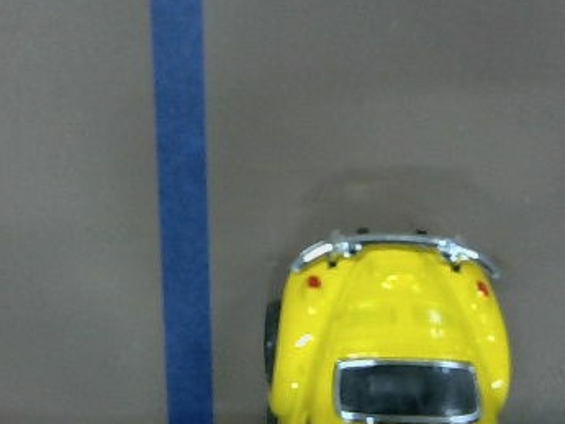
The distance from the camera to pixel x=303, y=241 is sixteen centimetres.
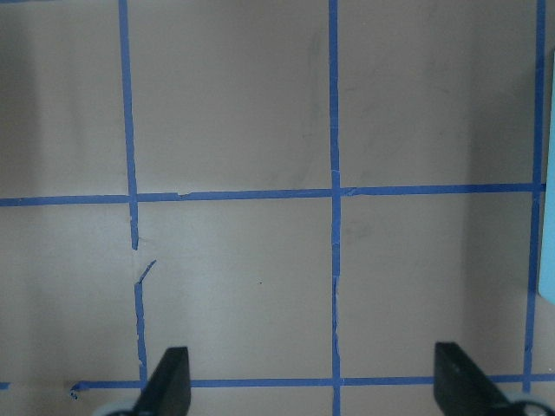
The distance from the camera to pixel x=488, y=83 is forty-seven centimetres.
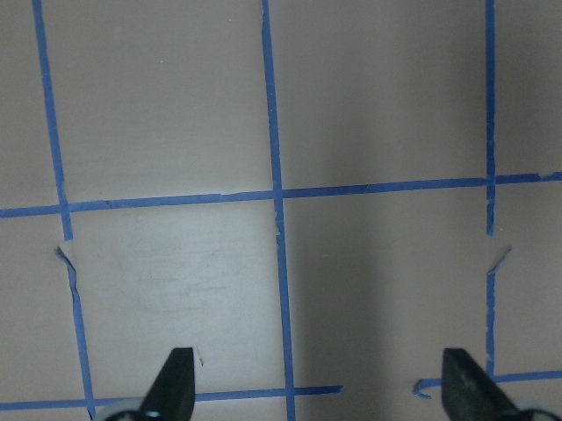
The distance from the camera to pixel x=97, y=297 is forty-seven centimetres.
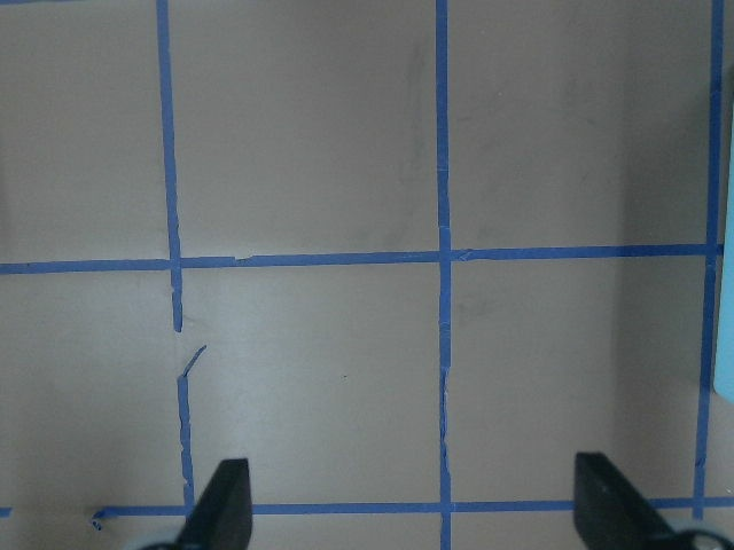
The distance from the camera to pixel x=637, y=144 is forty-seven centimetres.
